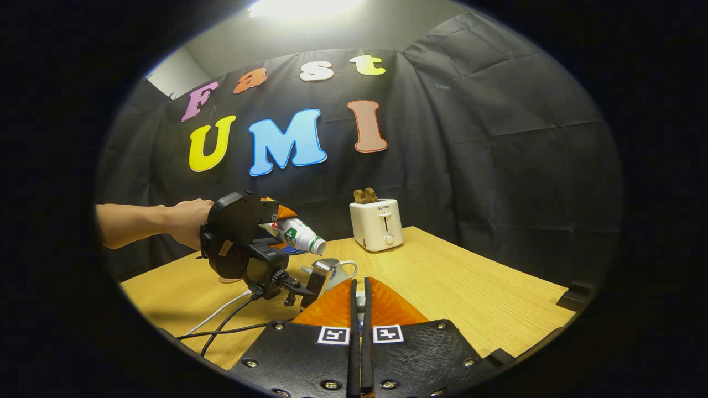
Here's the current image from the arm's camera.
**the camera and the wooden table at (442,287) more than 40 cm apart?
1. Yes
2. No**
2

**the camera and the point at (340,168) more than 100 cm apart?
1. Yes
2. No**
2

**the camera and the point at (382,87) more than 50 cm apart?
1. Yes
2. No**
1

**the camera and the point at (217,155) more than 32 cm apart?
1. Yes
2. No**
1

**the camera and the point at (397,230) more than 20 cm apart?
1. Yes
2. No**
1

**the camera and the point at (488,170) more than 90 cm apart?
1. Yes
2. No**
2

